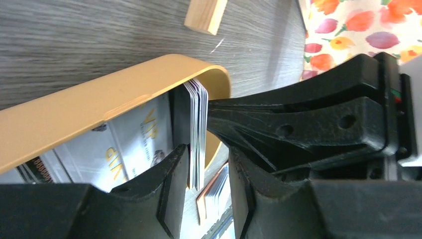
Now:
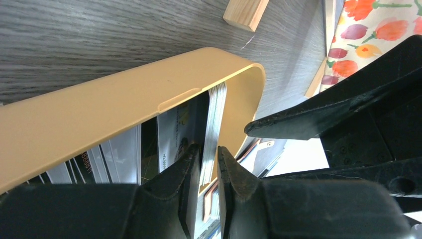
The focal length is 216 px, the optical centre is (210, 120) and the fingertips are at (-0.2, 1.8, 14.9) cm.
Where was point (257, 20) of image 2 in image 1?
[216, 23]
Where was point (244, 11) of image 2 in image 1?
[202, 16]
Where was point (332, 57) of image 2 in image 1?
[308, 52]
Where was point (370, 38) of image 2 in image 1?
[341, 30]
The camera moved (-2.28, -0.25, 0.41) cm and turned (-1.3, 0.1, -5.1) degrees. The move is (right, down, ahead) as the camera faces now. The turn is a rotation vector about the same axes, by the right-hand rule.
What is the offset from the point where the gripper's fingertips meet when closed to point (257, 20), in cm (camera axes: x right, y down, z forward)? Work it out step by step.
Match in image 1: (216, 23)
Lens distortion: small
Corrected for the turn = (216, 23) rotated by (1.3, -0.1, 5.1) degrees = (225, 18)
Disparity in x = 225 - 257 = -32 px
Pixels from centre = 225 - 210 = 15 px
Depth = (focal length * move right - pixels from centre * move ahead) / disparity = (216 * (-2.28) - 15 * 0.41) / (-32) = (-492.48 - 6.15) / (-32) = -498.63 / (-32) = 15.6 cm
Right of the camera = (x - centre x) * depth / focal length = (257 - 210) * 15.6 / 216 = 3.4 cm
Down from the camera = (y - centre y) * depth / focal length = (20 - 120) * 15.6 / 216 = -7.2 cm
From the fingertips = (right, down, depth) - fingertips = (3.4, -7.2, 15.6) - (-0.2, 1.8, 14.9) = (3.6, -9.0, 0.7) cm
If I closed now, would that point be between the fingertips? no
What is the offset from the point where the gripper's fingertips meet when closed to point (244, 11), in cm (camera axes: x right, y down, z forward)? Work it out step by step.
Match in image 1: (202, 16)
Lens distortion: small
Corrected for the turn = (202, 16) rotated by (1.3, -0.1, 5.1) degrees = (211, 10)
Disparity in x = 211 - 244 = -33 px
Pixels from centre = 211 - 210 = 1 px
Depth = (focal length * move right - pixels from centre * move ahead) / disparity = (216 * (-2.28) - 1 * 0.41) / (-33) = (-492.48 - 0.41) / (-33) = -492.89 / (-33) = 14.9 cm
Right of the camera = (x - centre x) * depth / focal length = (244 - 210) * 14.9 / 216 = 2.3 cm
Down from the camera = (y - centre y) * depth / focal length = (11 - 120) * 14.9 / 216 = -7.5 cm
From the fingertips = (right, down, depth) - fingertips = (2.3, -7.5, 14.9) - (-0.2, 1.8, 14.9) = (2.5, -9.3, 0.0) cm
If I closed now, would that point be between the fingertips? no
